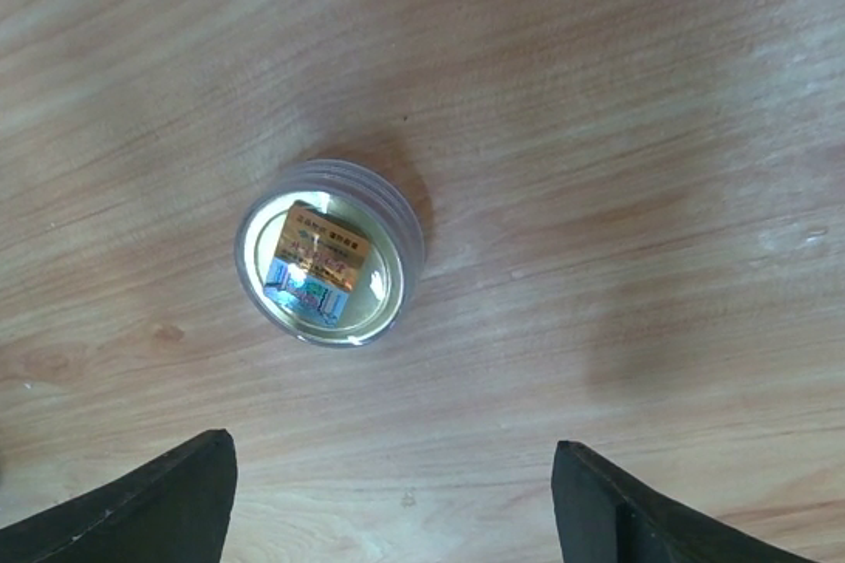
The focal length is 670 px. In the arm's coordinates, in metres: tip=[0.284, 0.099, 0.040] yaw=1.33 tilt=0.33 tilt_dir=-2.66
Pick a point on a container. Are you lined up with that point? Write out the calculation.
Container: at (330, 235)
Going straight down, the gripper lands at: (419, 375)
Error right in the picture ≈ -0.014 m
Error up in the picture ≈ 0.045 m
Picture right, in the arm's axes = (cos(yaw), sin(yaw)) = (cos(1.33), sin(1.33)) = (0.238, 0.971)
Picture up, in the arm's axes = (-sin(yaw), cos(yaw)) = (-0.971, 0.238)
Move = error right × picture right + error up × picture up = -0.014 × (0.238, 0.971) + 0.045 × (-0.971, 0.238) = (-0.047, -0.003) m
New position = tip + move = (0.284, 0.099) + (-0.047, -0.003) = (0.237, 0.096) m
Length of the move = √((-0.047)² + (-0.003)²) = 0.047 m
Lined up (within 0.02 m)? 0.047 ≥ 0.02, so no
